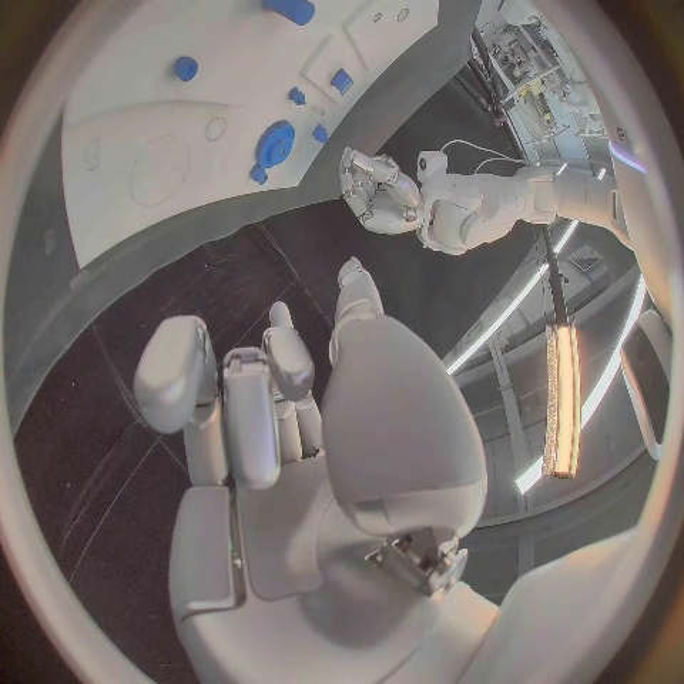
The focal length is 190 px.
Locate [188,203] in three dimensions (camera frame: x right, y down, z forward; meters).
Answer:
(-0.175, -0.133, 0.168)

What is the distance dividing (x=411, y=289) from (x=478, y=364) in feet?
7.182

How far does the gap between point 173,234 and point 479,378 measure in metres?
3.268

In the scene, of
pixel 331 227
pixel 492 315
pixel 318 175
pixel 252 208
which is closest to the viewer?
pixel 252 208

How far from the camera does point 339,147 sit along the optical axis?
1.200 feet

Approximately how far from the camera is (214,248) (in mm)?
765

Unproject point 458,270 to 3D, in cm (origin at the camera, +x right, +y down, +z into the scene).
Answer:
(75.5, -35.1, 100.5)

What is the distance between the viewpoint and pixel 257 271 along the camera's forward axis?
2.955 ft

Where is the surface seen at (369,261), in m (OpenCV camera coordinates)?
(0.196, -0.358, 1.028)

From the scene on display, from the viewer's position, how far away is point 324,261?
1.049m

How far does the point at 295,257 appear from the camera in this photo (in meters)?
1.050

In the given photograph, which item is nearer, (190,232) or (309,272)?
(190,232)

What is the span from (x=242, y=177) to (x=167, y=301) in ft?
2.161

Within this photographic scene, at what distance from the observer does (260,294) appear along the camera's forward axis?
0.885 metres

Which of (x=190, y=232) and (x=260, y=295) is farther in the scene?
(x=260, y=295)

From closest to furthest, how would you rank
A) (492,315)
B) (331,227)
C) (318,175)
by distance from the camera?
(318,175) → (331,227) → (492,315)

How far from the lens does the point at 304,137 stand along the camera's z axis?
0.248m

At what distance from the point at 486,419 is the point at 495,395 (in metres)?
0.295

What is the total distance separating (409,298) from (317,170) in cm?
87.2

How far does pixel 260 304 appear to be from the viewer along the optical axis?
87.5cm

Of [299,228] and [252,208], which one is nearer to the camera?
[252,208]

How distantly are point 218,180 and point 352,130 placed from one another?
319mm

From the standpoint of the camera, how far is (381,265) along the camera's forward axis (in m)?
1.036
